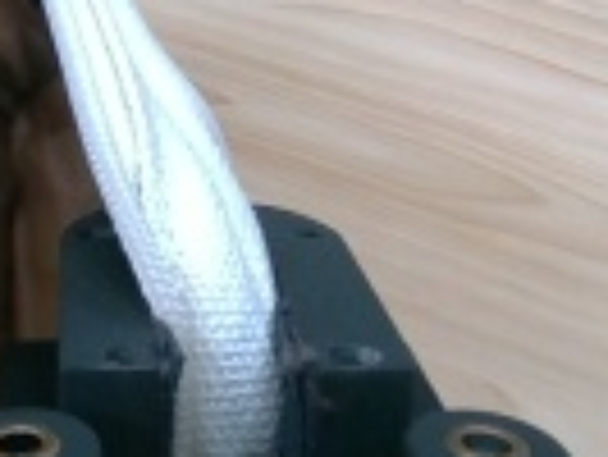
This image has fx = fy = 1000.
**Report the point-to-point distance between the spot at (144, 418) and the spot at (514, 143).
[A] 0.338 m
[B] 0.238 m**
[B]

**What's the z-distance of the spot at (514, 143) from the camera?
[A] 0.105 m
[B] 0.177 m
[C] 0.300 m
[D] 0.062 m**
[C]

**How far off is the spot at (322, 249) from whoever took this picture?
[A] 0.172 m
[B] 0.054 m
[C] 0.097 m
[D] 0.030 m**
[C]

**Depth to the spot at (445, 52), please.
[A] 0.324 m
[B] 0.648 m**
[A]

